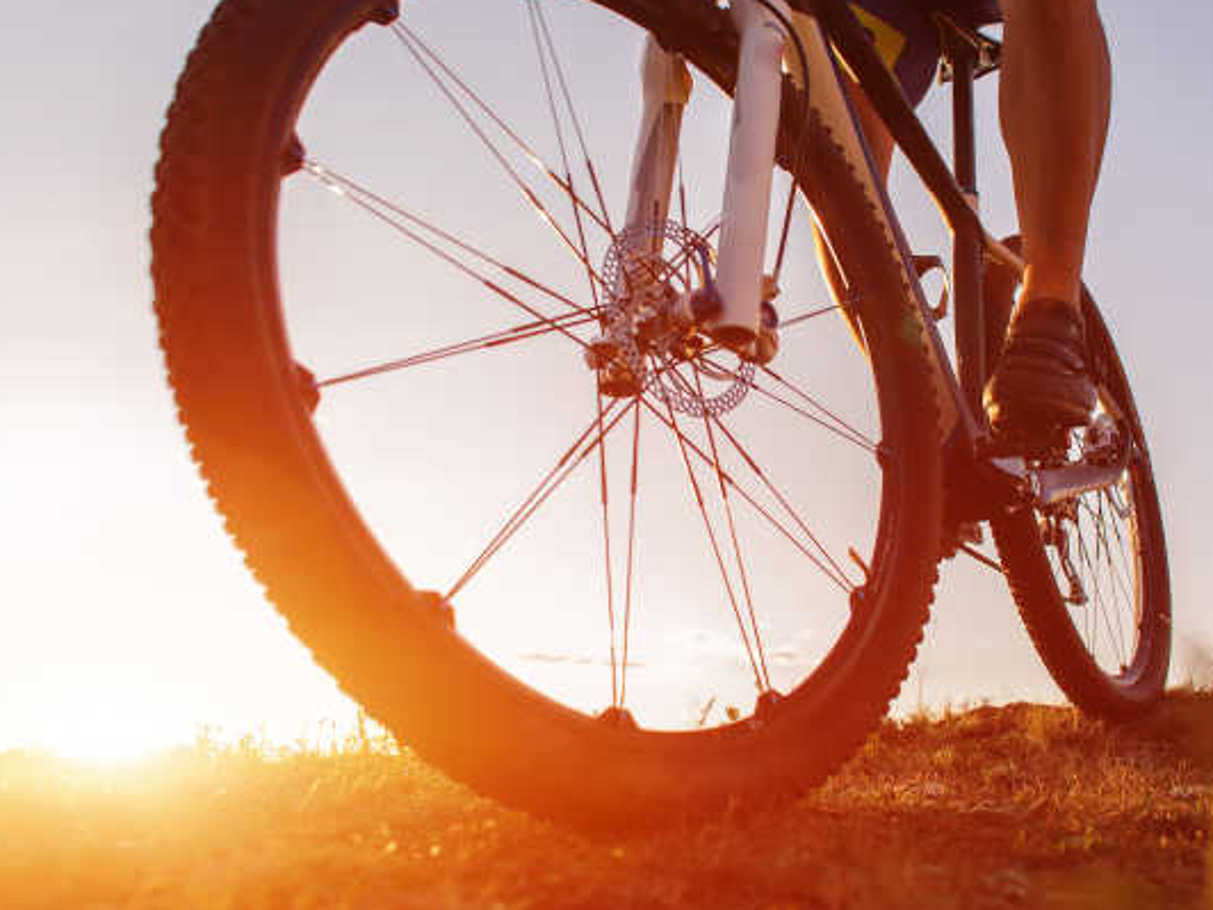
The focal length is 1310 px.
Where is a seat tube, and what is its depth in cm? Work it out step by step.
Pixel: (965, 240)
Endpoints: (956, 39), (979, 413)
Apparent size = sqrt((979 - 956)**2 + (413 - 39)**2) = 375 px
Real size ~ 44.0 cm
Depth = focal length * real size / apparent size = 1310 * 44.0 / 375 = 153.7 cm
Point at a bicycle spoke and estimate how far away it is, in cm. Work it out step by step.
Pixel: (607, 564)
Endpoints: (598, 391), (614, 703)
Apparent size = sqrt((614 - 598)**2 + (703 - 391)**2) = 312 px
Real size ~ 24.1 cm
Depth = focal length * real size / apparent size = 1310 * 24.1 / 312 = 101.2 cm
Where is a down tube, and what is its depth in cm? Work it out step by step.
Pixel: (876, 192)
Endpoints: (799, 10), (972, 429)
Apparent size = sqrt((972 - 799)**2 + (429 - 10)**2) = 453 px
Real size ~ 40.9 cm
Depth = focal length * real size / apparent size = 1310 * 40.9 / 453 = 118.3 cm
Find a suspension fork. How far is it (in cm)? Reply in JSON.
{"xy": [751, 124], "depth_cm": 101.4}
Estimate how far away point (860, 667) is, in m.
1.000
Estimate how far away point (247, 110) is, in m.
0.744
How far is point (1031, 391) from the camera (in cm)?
121.1
